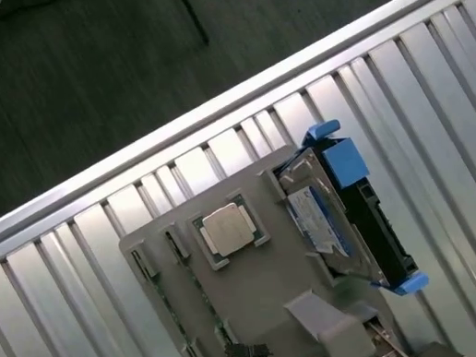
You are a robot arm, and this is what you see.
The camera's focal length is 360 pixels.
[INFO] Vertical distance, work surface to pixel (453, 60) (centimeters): 0.0
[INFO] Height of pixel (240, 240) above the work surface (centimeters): 2.4
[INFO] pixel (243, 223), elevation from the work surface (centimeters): 2.3
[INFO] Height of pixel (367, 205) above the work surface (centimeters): 15.7
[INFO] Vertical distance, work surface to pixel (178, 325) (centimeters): 1.8
